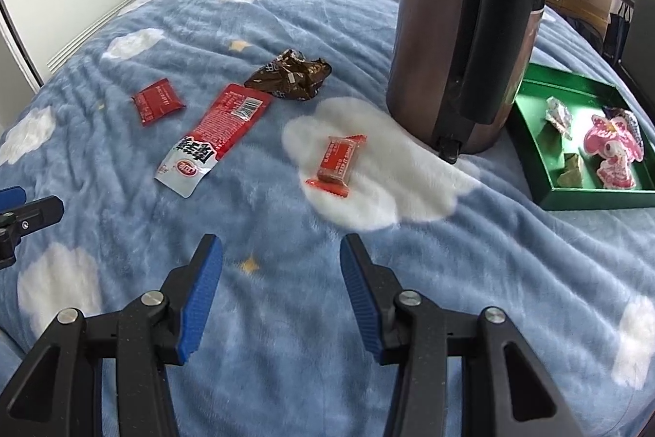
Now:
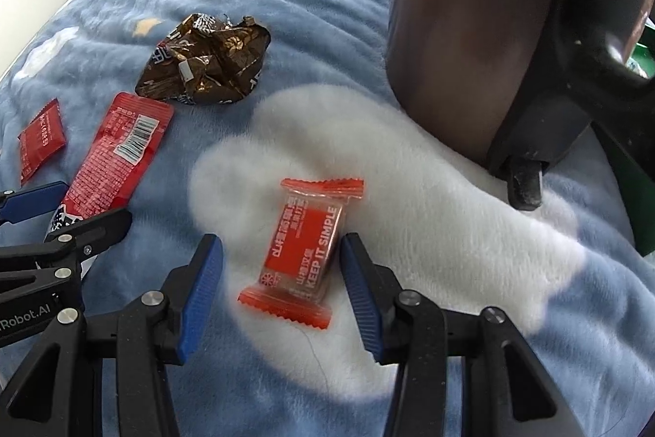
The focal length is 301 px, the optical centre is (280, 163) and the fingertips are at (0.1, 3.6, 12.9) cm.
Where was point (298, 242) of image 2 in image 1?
[336, 156]
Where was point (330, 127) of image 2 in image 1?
[354, 116]
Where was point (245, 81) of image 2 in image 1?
[312, 90]
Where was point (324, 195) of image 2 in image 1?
[348, 139]
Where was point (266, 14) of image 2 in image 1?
[323, 56]
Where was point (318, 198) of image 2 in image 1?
[345, 140]
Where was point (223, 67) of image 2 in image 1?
[305, 81]
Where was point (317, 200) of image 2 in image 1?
[345, 141]
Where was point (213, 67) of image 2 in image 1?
[302, 79]
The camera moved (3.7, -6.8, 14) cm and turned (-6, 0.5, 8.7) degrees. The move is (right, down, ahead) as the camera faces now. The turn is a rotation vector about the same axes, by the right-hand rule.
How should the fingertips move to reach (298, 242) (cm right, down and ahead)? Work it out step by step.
Same point in image 1: (336, 156)
Lens distortion: small
Without the rotation = (336, 156) rotated by (6, -0.5, -8.7) degrees = (330, 116)
Shift in y = 116 - 242 = -126 px
Pixels from centre = 116 - 163 = -47 px
Depth = (focal length × move down - pixels from centre × move ahead) / shift = (301 × (-6.8) - (-47) × 14) / (-126) = (-2046.8 - (-658)) / (-126) = -1388.8 / (-126) = 11.0 cm
Right of the camera = (x - centre x) × depth / focal length = (298 - 280) × 11.0 / 301 = 0.7 cm
Down from the camera = (y - centre y) × depth / focal length = (242 - 163) × 11.0 / 301 = 2.9 cm
Offset = (right, down, depth) - fingertips = (0.7, 2.9, 11.0) - (0.1, 3.6, 12.9) = (0.6, -0.7, -1.9) cm
Would closing now pinch that exact spot? maybe
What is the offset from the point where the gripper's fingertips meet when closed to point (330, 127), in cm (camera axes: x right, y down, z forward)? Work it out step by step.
Same point in image 1: (354, 116)
Lens distortion: small
Without the rotation = (354, 116) rotated by (6, -0.5, -8.7) degrees = (342, 72)
Shift in y = 72 - 127 = -55 px
Pixels from centre = 72 - 163 = -91 px
Depth = (focal length × move down - pixels from centre × move ahead) / shift = (301 × (-6.8) - (-91) × 14) / (-55) = (-2046.8 - (-1274)) / (-55) = -772.8 / (-55) = 14.1 cm
Right of the camera = (x - centre x) × depth / focal length = (330 - 280) × 14.1 / 301 = 2.3 cm
Down from the camera = (y - centre y) × depth / focal length = (127 - 163) × 14.1 / 301 = -1.7 cm
Offset = (right, down, depth) - fingertips = (2.3, -1.7, 14.1) - (0.1, 3.6, 12.9) = (2.2, -5.3, 1.2) cm
Would closing now pinch that exact spot? no
